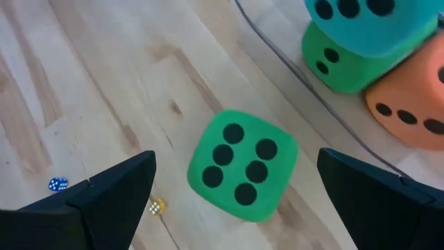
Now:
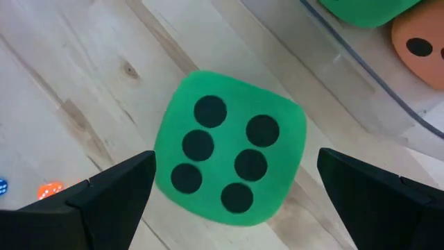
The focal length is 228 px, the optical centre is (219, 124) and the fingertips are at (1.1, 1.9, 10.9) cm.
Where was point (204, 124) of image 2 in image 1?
[228, 141]
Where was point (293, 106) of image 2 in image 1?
[288, 136]
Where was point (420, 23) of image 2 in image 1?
[381, 92]
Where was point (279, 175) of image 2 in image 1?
[276, 181]
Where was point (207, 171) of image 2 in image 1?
[227, 172]
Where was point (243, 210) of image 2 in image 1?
[249, 203]
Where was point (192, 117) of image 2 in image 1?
[221, 135]
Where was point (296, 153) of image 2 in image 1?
[289, 167]
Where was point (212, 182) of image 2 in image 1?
[229, 180]
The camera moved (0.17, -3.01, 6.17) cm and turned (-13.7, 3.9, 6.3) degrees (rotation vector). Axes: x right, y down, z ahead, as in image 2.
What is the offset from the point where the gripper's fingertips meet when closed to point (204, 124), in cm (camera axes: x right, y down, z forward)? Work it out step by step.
Same point in image 1: (228, 141)
Lens distortion: small
With the camera's turn undone = (228, 141) rotated by (13.7, -3.9, -6.3) degrees = (211, 86)
Disparity in y = 86 - 124 = -38 px
Pixels from centre = 86 - 124 = -38 px
Depth = (focal length * move down - pixels from centre * move ahead) / disparity = (228 * (-3.01) - (-38) * 6.17) / (-38) = (-686.28 - (-234.46)) / (-38) = -451.82 / (-38) = 11.9 cm
Right of the camera = (x - centre x) * depth / focal length = (204 - 219) * 11.9 / 228 = -0.8 cm
Down from the camera = (y - centre y) * depth / focal length = (124 - 124) * 11.9 / 228 = 0.0 cm
Offset = (right, down, depth) - fingertips = (-0.8, 0.0, 11.9) - (1.1, 1.9, 10.9) = (-1.9, -1.9, 1.0) cm
Between the fingers? no
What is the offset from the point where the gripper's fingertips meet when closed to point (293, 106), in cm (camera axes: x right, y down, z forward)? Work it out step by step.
Same point in image 1: (288, 136)
Lens distortion: small
With the camera's turn undone = (288, 136) rotated by (13.7, -3.9, -6.3) degrees = (270, 74)
Disparity in y = 74 - 106 = -32 px
Pixels from centre = 74 - 124 = -50 px
Depth = (focal length * move down - pixels from centre * move ahead) / disparity = (228 * (-3.01) - (-50) * 6.17) / (-32) = (-686.28 - (-308.5)) / (-32) = -377.78 / (-32) = 11.8 cm
Right of the camera = (x - centre x) * depth / focal length = (293 - 219) * 11.8 / 228 = 3.8 cm
Down from the camera = (y - centre y) * depth / focal length = (106 - 124) * 11.8 / 228 = -0.9 cm
Offset = (right, down, depth) - fingertips = (3.8, -0.9, 11.8) - (1.1, 1.9, 10.9) = (2.7, -2.8, 0.9) cm
Between the fingers? no
